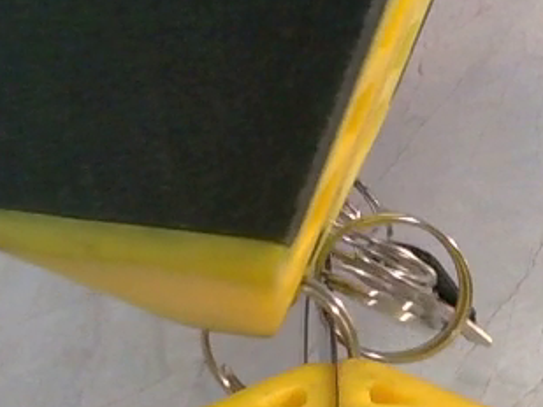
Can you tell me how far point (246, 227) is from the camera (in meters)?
0.063

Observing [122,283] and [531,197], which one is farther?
[531,197]

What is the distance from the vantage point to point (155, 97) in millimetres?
59

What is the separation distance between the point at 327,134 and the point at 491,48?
11.74 inches

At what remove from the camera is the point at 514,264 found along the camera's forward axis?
246mm

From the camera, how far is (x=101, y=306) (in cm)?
33.0

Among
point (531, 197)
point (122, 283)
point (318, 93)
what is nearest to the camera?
point (318, 93)

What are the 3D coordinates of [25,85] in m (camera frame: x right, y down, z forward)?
(-0.021, -0.011, 0.062)

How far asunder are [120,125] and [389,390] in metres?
0.046

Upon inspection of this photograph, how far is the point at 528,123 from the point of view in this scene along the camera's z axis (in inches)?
11.23

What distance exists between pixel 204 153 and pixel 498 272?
0.207 m

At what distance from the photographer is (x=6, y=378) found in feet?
1.071

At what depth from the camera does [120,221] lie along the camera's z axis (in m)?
0.067

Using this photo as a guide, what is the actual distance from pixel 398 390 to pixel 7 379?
0.282 m

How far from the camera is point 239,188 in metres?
0.061

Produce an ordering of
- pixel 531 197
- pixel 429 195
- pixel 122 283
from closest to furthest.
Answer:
pixel 122 283, pixel 531 197, pixel 429 195

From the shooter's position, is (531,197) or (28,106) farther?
(531,197)

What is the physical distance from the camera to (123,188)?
0.065 m

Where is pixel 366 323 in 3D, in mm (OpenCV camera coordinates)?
(35, 44, 257)

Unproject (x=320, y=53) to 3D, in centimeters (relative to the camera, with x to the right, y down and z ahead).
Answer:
(0.4, -1.2, 5.2)

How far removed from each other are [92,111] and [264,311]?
2.6 cm
